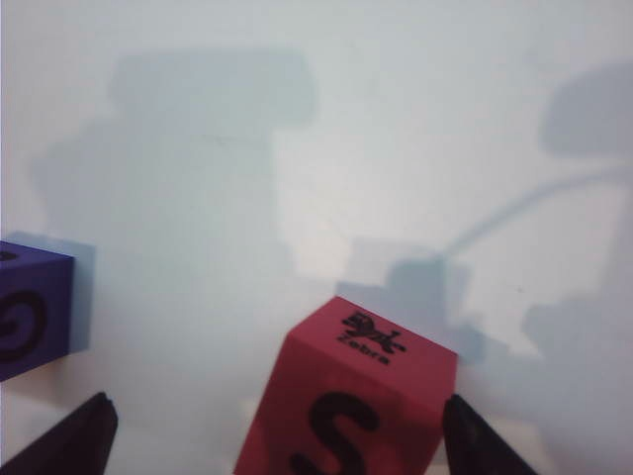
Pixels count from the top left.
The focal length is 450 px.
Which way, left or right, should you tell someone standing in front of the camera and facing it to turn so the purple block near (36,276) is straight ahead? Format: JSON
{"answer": "right"}

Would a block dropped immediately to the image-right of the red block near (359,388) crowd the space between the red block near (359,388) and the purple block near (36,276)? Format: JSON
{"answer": "no"}

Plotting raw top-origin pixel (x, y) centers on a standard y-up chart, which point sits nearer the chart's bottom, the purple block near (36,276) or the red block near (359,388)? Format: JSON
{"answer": "the purple block"}

